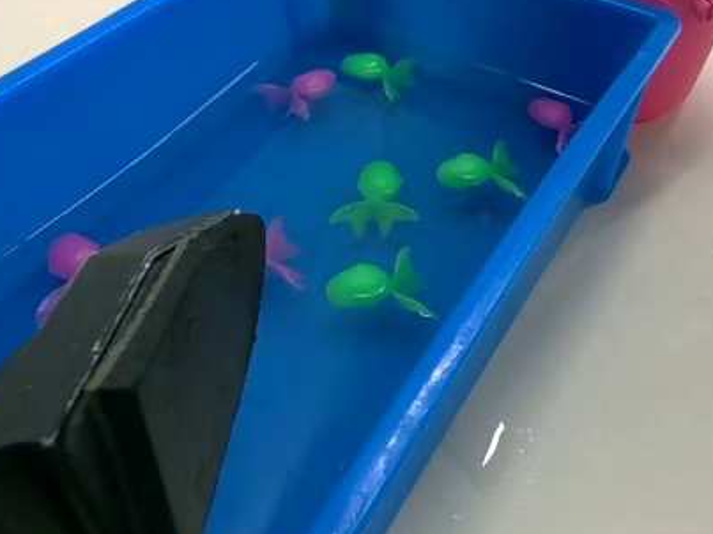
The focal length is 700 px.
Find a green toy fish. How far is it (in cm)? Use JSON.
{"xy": [379, 183], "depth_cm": 32.0}
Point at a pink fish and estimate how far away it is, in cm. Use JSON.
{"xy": [312, 85], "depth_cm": 36.2}
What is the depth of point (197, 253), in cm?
7.3
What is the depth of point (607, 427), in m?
0.271
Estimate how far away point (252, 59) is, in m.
0.343
